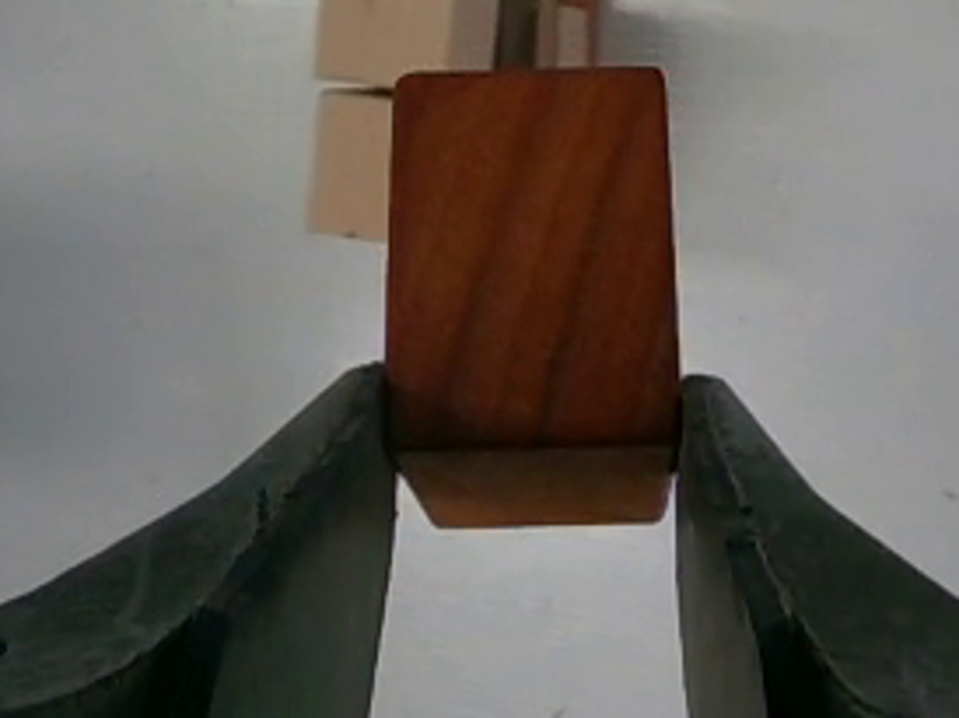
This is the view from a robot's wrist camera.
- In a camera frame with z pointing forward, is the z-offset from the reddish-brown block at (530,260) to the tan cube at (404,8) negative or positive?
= positive
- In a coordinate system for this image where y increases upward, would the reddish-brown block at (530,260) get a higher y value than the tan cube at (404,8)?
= no
